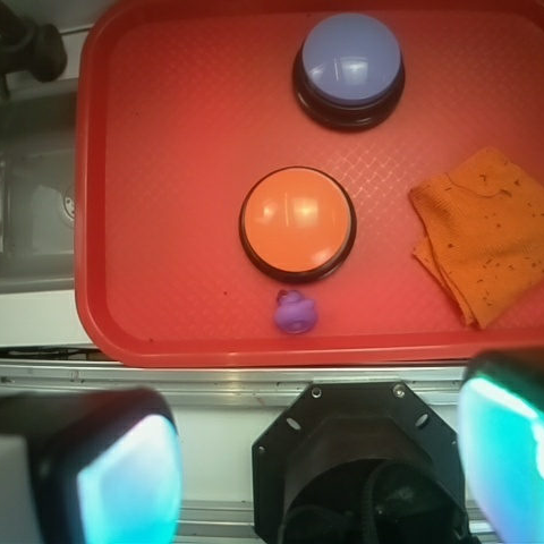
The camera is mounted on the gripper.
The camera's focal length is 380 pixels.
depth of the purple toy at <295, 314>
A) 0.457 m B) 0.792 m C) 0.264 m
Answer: C
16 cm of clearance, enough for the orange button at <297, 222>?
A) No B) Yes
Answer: B
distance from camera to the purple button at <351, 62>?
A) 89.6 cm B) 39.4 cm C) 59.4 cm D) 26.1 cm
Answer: D
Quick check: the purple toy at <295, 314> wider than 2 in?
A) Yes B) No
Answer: B
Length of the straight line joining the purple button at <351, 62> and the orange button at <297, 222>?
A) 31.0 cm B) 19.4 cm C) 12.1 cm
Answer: C
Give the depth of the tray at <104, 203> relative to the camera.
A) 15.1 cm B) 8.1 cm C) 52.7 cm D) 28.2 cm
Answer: D
